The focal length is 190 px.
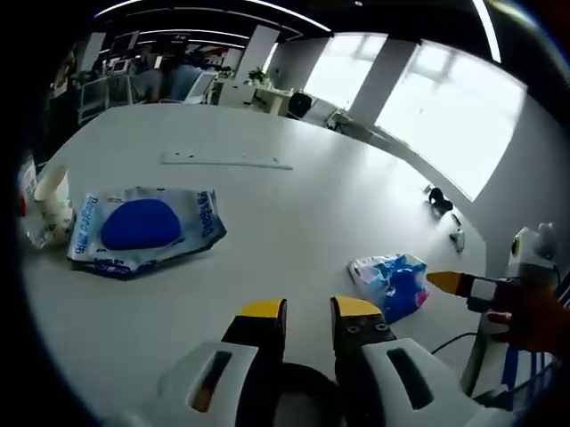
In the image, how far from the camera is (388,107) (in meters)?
2.225

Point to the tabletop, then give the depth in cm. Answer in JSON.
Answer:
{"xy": [294, 205], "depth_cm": 32.9}

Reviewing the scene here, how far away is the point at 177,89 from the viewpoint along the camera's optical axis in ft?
3.920

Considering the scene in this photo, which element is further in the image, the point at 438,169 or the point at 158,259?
the point at 438,169

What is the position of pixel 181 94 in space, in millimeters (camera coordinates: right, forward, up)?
(-1178, 1240, 1203)

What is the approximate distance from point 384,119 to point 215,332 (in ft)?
9.820

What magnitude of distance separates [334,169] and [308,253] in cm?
35.7

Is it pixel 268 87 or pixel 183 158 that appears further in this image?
pixel 268 87

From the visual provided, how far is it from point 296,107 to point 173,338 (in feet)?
8.141

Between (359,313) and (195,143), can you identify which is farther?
(195,143)

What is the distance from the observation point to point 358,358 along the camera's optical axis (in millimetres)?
51

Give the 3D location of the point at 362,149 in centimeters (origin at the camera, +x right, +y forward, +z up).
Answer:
(33.4, 98.1, 39.0)

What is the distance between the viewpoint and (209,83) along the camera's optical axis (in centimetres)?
152.2

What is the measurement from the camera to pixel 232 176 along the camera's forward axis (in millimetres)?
323

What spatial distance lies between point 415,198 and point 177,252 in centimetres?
83.4

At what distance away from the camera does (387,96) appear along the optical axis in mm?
2155

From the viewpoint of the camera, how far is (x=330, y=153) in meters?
0.661

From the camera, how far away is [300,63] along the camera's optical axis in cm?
360.6
